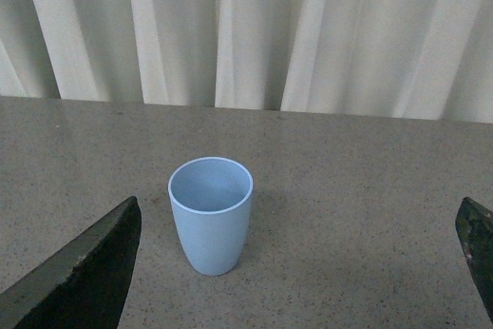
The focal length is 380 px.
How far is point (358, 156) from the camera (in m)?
0.578
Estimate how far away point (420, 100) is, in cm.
67.5
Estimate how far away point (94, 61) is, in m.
0.644
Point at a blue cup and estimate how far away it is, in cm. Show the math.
Position in the image: (210, 187)
Edge pixels: (210, 157), (210, 275)
Apparent size = 275 - 157 = 118 px
Real size ≈ 11.8 cm
Distance = focal length · real size / apparent size = 380 · 11.8 / 118 = 38.0 cm
